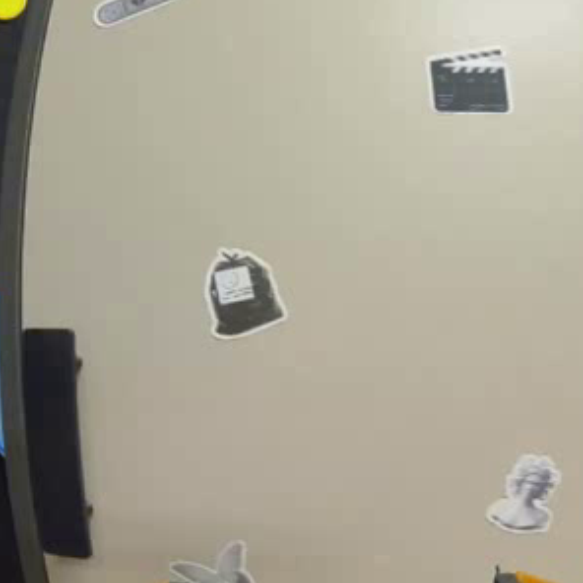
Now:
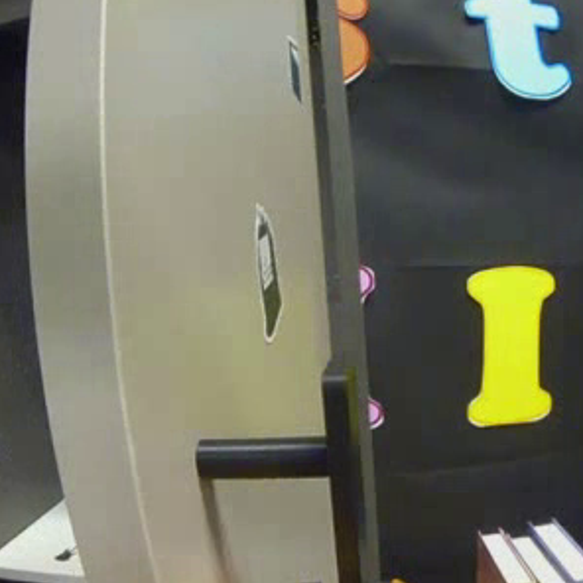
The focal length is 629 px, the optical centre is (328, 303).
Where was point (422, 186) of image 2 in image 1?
hidden
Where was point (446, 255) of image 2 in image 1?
hidden
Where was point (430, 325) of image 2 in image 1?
hidden
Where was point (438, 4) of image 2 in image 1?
hidden
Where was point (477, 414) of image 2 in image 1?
out of view
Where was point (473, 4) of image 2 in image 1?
out of view
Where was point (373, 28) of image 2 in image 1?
hidden
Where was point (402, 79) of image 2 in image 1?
hidden
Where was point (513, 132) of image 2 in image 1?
out of view
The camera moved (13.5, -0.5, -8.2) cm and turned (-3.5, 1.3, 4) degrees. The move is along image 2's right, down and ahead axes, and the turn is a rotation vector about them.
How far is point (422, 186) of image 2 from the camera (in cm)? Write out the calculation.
In image 1: hidden, so can't triangulate
Depth by eye ≈ 94.8 cm
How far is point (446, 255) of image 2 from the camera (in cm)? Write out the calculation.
In image 1: hidden, so can't triangulate
Depth by eye ≈ 96.1 cm
